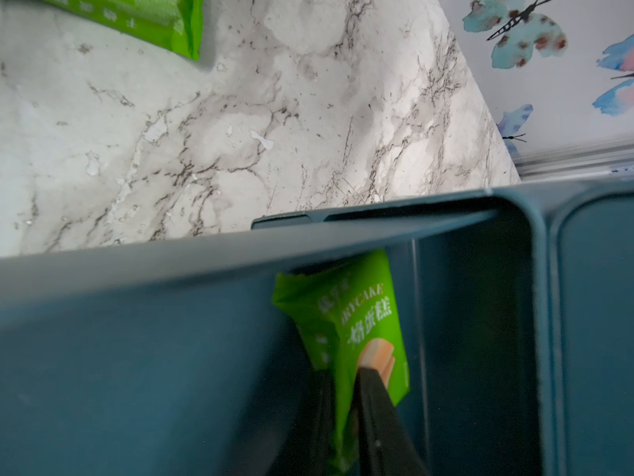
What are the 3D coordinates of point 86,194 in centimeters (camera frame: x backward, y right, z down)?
(-13.0, -10.4, -1.9)

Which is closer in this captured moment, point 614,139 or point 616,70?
point 616,70

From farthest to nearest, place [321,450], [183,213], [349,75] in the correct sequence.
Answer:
1. [349,75]
2. [183,213]
3. [321,450]

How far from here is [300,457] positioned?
0.204 ft

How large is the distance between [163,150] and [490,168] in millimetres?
429

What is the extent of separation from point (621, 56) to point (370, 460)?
1.776ft

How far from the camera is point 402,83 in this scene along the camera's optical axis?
26.3cm

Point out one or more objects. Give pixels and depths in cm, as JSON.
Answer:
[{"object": "bright green cookie packet", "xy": [350, 314], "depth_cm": 8.6}]

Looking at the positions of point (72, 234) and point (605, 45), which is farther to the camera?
point (605, 45)

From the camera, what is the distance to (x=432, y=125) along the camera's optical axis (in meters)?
0.294

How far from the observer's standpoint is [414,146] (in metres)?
0.276

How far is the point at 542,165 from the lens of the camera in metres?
0.467

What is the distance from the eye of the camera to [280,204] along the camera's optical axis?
7.33 inches

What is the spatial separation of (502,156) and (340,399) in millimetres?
480

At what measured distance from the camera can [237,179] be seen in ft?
0.556

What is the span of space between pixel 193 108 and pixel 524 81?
0.487 m

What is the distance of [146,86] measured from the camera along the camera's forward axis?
0.468 ft

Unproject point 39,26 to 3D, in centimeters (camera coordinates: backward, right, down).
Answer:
(-12.2, -11.6, -8.3)
